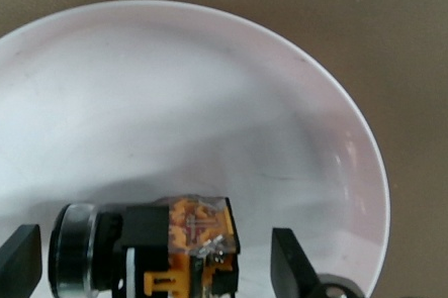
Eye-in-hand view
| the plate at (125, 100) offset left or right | Left: 0.5 inches |
